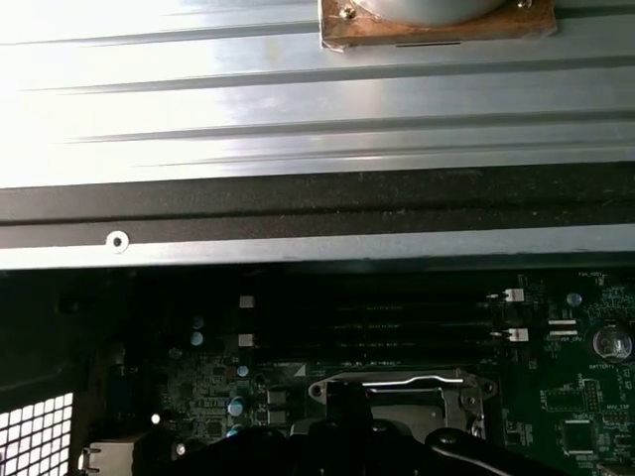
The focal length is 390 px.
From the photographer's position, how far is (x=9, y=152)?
0.909 ft

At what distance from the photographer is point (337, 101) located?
0.886ft

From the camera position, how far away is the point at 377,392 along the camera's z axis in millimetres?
214

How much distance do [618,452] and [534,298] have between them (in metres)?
0.088

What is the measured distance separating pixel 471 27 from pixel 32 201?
282 mm

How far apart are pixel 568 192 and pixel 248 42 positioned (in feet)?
0.862

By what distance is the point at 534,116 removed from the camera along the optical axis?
0.854 ft

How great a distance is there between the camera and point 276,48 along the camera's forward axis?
279 millimetres

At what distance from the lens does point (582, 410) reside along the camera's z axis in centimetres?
21.0

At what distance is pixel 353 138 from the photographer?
265 millimetres

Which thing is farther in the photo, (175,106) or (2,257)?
(175,106)

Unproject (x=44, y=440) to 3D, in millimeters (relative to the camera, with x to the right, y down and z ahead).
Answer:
(-121, 87, 171)

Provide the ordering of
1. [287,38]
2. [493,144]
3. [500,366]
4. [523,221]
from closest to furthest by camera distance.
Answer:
[523,221] → [500,366] → [493,144] → [287,38]

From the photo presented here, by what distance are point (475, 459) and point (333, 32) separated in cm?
26.7

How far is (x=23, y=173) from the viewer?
0.898 ft

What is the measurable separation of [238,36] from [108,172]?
134mm

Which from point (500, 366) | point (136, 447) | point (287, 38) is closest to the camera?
point (136, 447)

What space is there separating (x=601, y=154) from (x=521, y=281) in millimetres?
110

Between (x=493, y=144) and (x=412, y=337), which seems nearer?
(x=412, y=337)

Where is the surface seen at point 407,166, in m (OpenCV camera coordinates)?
(0.059, -0.051, 0.261)

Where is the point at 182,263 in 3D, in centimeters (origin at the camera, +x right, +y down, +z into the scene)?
(-2.9, 0.4, 8.4)

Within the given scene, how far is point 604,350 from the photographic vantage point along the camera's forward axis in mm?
209
